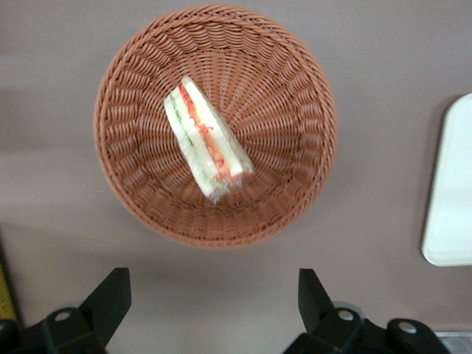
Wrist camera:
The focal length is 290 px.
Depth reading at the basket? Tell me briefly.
Looks like 373 millimeters.

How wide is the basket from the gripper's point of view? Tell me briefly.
roughly 287 millimeters

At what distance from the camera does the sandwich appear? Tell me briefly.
Approximately 298 millimeters.

